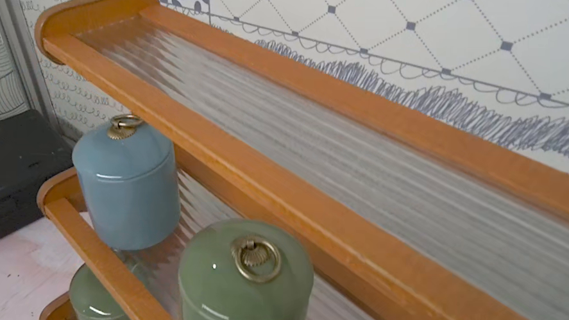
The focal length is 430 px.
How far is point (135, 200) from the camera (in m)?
0.316
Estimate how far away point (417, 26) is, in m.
0.336
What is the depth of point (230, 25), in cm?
44.5
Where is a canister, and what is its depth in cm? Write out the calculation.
Pixel: (124, 152)
Endpoints: (112, 118), (150, 246)
Size in the image = √((150 − 112)² + (246 − 118)²) = 134 px
Real size ≈ 9.8 cm
Distance = focal length × real size / size in the image = 430 × 9.8 / 134 = 31.4 cm
